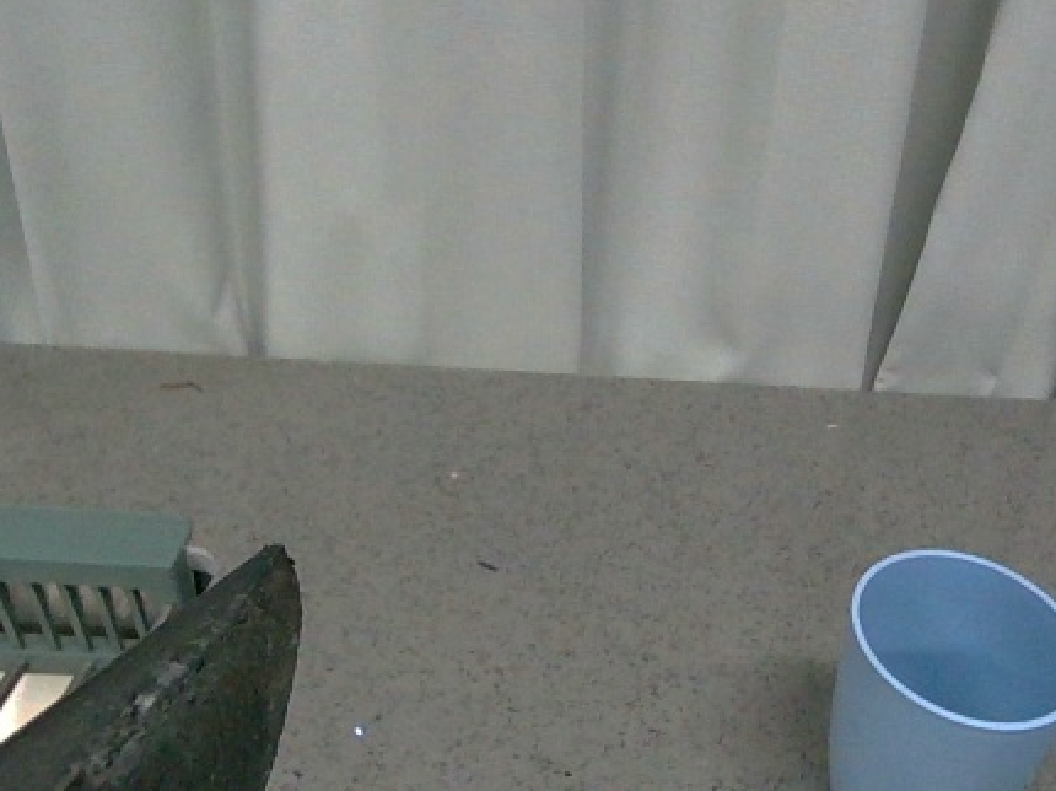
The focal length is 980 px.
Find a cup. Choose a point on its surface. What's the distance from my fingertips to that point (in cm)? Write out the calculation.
Where the fingertips would meet: pixel (709, 581), depth ≈ 10.2 cm
Cup: pixel (963, 671), depth ≈ 37.8 cm
Forward = object depth - fingertip depth = 37.8 - 10.2 = 27.6 cm
Right of the fingertips ≈ 12.7 cm
Down from the fingertips ≈ 8.5 cm
Distance = √(forward² + right² + down²) = √(27.6² + 12.7² + 8.5²) = 31.5 cm
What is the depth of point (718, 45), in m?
0.529
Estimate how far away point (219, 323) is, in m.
0.635
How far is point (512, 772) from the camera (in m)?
0.394
